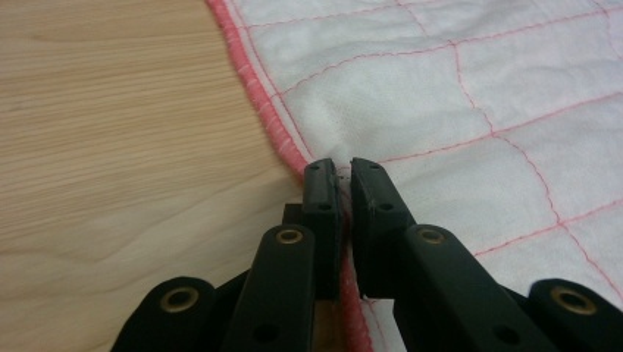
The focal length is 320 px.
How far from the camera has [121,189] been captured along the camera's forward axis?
0.365 feet

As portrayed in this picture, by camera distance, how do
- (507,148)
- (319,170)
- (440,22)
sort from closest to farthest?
(319,170) → (507,148) → (440,22)

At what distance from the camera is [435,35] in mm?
157

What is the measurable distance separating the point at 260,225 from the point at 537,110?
126 mm

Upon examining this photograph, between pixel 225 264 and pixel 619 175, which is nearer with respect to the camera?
pixel 225 264

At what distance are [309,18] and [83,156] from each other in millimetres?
118

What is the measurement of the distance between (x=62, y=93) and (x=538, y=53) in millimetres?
220

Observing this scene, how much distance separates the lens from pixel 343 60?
0.134 meters

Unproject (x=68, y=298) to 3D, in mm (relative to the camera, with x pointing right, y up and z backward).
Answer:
(-73, -36, -94)

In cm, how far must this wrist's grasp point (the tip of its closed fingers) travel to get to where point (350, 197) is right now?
1.3

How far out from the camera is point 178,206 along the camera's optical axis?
0.362 feet

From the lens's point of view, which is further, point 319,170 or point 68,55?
point 68,55

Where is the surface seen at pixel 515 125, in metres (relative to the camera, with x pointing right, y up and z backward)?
(0.083, 0.021, -0.129)

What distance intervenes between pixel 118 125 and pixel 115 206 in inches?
1.37

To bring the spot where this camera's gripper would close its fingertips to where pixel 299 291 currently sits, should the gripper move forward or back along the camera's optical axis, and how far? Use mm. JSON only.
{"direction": "back", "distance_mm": 55}

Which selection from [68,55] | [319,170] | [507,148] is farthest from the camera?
[68,55]

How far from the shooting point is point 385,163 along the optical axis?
109mm

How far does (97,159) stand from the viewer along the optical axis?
0.381 ft

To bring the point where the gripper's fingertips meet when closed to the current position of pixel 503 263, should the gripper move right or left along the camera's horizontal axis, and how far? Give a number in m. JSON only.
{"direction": "right", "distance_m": 0.047}

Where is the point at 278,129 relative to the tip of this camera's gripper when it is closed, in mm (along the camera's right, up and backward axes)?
(-23, 20, -14)

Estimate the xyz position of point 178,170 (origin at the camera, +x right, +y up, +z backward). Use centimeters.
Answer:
(-4.9, 0.2, -11.6)

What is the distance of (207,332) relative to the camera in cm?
5.5

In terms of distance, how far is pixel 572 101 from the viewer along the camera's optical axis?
0.142 meters

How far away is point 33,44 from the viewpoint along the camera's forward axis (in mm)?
140

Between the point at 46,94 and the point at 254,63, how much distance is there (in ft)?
0.278

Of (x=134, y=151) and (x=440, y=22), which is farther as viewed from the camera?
(x=440, y=22)
